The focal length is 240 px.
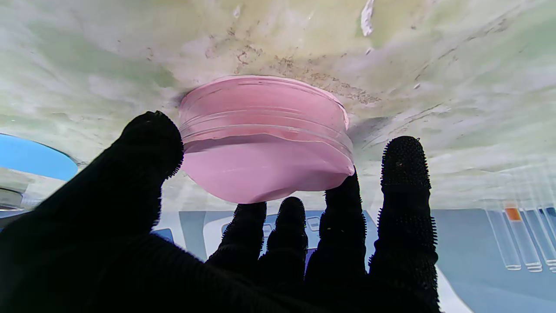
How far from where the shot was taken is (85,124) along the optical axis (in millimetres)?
134

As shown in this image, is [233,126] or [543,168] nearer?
[233,126]

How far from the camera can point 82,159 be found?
0.188 metres

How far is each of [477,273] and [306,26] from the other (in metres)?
0.578

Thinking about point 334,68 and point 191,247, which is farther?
point 191,247

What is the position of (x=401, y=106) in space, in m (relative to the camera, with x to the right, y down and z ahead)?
(0.060, -0.024, 0.114)

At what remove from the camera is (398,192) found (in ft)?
0.324

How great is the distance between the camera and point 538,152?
164 mm

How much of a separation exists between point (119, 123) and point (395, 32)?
5.51 inches

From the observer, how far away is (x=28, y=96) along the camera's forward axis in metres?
0.111

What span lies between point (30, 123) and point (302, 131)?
0.158 meters

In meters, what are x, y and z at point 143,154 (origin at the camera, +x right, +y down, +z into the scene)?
(-0.040, 0.000, 0.072)

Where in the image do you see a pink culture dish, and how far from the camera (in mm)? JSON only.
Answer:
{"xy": [265, 134], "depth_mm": 87}

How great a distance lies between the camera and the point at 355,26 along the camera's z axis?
7.4 cm

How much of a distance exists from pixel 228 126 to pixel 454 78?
0.092 meters

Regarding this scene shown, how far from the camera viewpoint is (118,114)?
0.409 ft

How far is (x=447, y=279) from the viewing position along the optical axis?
439 millimetres
